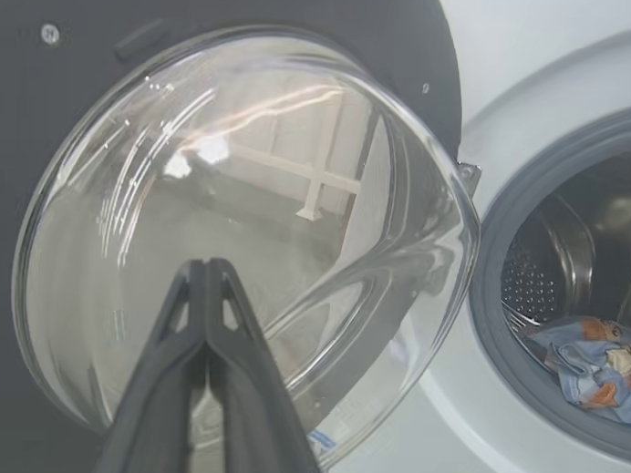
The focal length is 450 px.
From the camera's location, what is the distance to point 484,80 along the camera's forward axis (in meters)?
0.41

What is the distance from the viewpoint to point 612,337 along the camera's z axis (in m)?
0.59

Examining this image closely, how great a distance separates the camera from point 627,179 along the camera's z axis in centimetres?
66.4

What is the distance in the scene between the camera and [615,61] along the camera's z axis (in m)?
0.39

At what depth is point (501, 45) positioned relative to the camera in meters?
0.40

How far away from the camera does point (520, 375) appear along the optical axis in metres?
0.50

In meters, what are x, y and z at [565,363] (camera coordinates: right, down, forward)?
(0.262, 0.133, 0.544)

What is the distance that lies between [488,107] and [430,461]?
1.261ft

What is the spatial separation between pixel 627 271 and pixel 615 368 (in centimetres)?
21.6

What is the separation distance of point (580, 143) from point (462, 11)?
0.15 m

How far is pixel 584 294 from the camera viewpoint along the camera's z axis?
0.72 meters

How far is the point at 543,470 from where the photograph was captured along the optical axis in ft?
1.70

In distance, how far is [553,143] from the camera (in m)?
0.42

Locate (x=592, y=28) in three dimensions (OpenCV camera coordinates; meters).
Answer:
(0.219, -0.166, 0.381)

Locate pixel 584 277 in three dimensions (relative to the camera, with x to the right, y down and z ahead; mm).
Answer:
(377, 55, 722)
